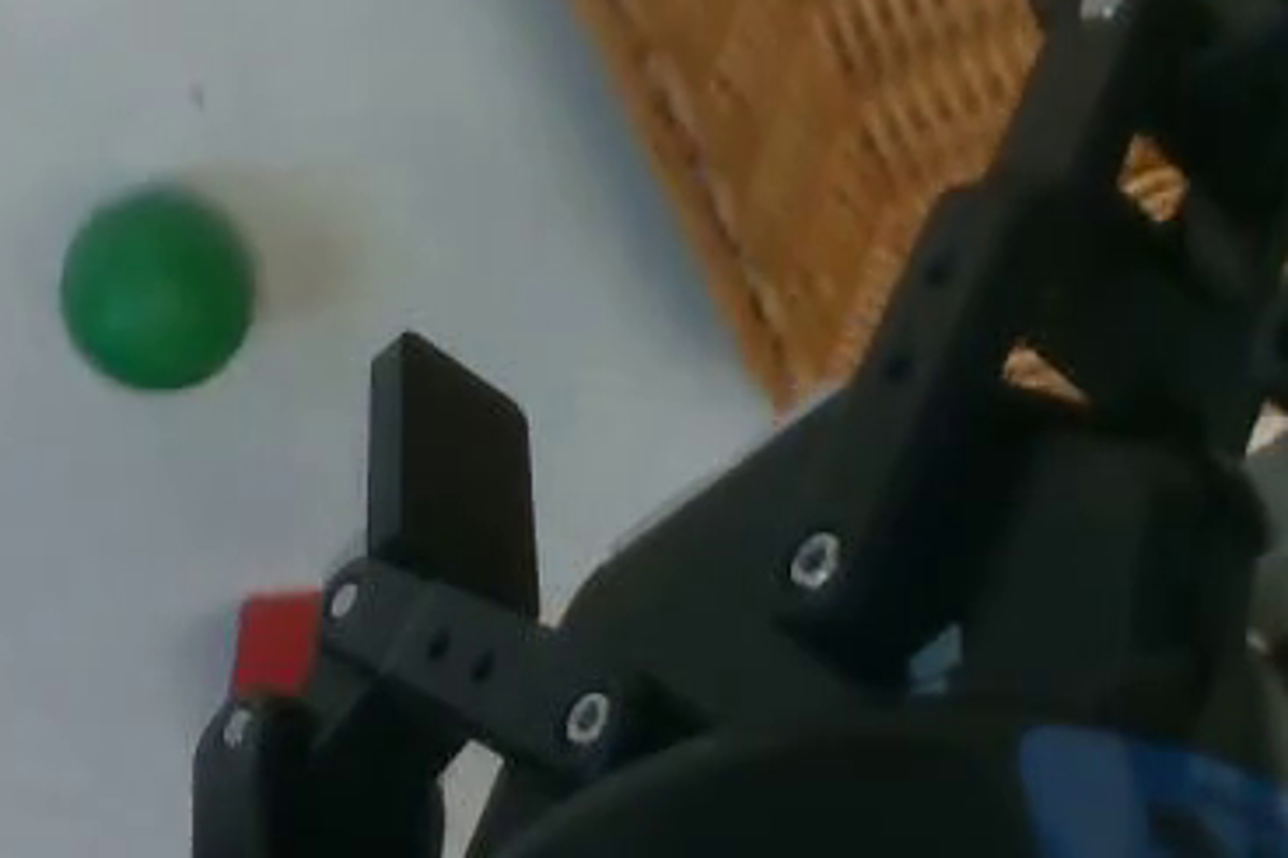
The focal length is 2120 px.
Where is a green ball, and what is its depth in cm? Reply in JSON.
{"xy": [155, 292], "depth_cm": 44.8}
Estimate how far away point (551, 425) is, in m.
0.517
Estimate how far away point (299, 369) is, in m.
0.509
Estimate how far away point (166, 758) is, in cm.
60.4
